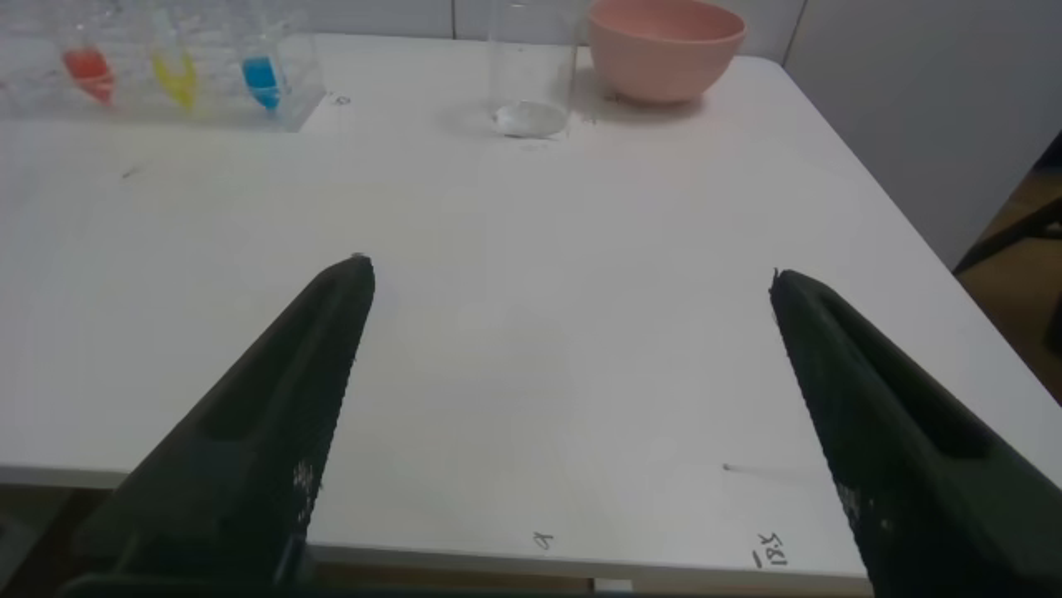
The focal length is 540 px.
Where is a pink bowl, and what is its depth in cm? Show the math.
Location: (666, 42)
Endpoints: (591, 51), (735, 51)
Apparent size = 735 - 591 = 144 px
Real size ~ 12.6 cm
Depth = focal length * real size / apparent size = 540 * 12.6 / 144 = 47.2 cm
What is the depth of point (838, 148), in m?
0.475
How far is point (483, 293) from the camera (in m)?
0.319
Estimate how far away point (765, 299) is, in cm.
32.5
